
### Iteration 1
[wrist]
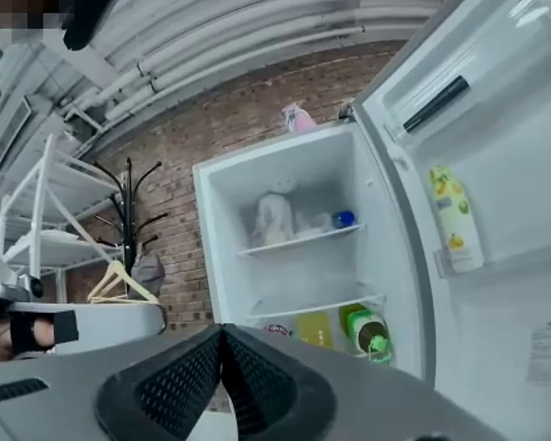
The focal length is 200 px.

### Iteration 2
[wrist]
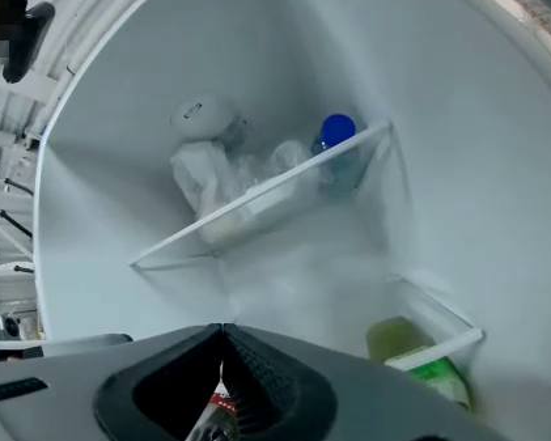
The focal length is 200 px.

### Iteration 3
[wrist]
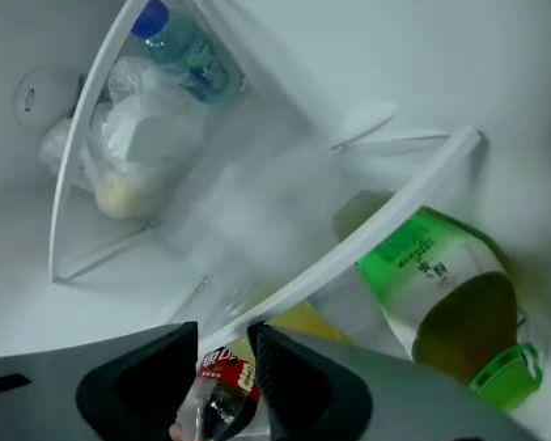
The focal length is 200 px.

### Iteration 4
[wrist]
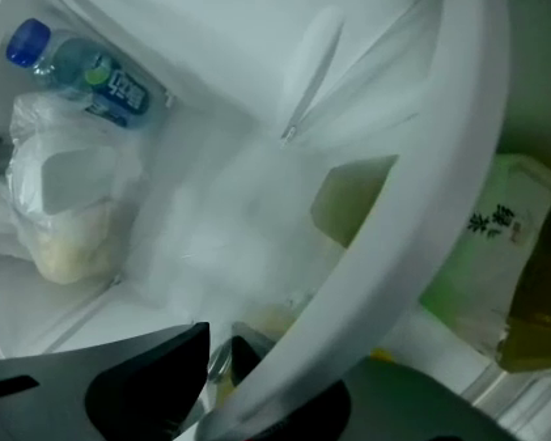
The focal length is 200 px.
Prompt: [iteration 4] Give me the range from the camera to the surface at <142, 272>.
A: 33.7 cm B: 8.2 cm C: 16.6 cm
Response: A

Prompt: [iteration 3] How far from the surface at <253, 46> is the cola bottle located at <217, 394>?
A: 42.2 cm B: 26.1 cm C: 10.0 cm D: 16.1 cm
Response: A

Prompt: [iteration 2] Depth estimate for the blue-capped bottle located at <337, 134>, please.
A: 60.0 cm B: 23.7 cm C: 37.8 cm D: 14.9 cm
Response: B

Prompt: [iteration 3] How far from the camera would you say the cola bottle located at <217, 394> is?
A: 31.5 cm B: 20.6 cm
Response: B

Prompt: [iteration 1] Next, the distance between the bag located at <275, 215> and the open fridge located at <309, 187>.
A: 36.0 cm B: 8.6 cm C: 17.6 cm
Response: C

